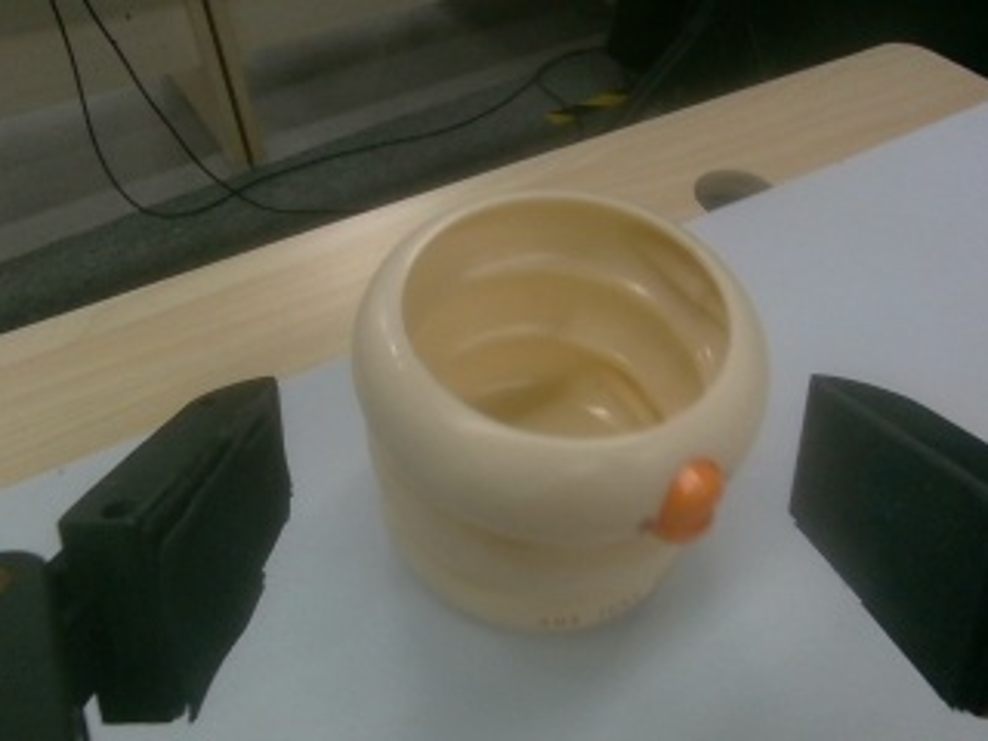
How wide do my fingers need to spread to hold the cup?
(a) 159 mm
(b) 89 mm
(b)
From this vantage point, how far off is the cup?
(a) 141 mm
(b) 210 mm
(b)
